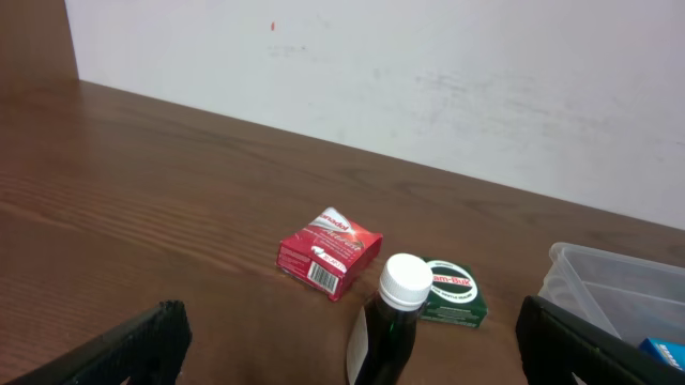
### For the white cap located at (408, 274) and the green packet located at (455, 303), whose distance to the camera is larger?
The green packet

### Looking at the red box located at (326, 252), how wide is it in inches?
2.8 inches

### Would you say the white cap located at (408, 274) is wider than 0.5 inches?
Yes

